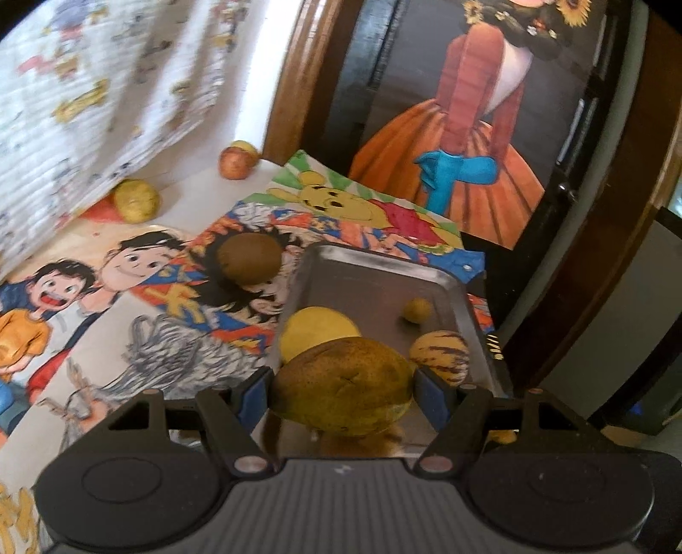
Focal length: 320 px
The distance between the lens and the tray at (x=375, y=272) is 15.2 inches.
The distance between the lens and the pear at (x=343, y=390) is 4.8 inches.
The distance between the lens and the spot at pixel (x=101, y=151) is 9.4 inches.
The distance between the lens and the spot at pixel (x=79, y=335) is 7.4 inches.
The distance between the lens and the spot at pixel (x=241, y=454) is 2.4 inches.
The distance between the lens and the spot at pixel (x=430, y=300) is 14.4 inches.
